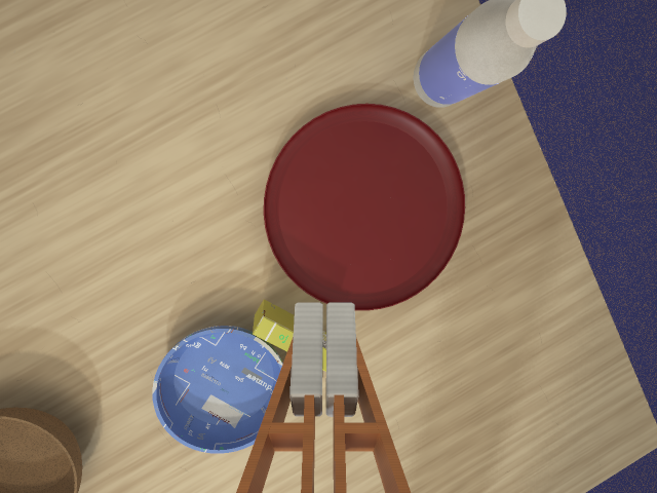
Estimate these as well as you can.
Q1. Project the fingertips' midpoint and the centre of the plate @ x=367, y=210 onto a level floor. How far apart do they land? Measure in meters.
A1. 0.074

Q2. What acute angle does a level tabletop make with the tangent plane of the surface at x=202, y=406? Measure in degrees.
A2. 0

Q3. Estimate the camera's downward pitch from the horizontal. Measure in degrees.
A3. 79

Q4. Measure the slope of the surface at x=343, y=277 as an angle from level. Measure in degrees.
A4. 0

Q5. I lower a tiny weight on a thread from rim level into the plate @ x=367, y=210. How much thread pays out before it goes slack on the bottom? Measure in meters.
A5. 0.011

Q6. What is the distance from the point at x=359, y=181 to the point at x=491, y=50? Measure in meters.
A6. 0.151

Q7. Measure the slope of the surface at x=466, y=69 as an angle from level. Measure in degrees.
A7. 90

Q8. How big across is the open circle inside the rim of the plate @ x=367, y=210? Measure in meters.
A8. 0.184

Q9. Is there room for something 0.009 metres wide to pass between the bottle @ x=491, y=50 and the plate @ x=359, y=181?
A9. yes

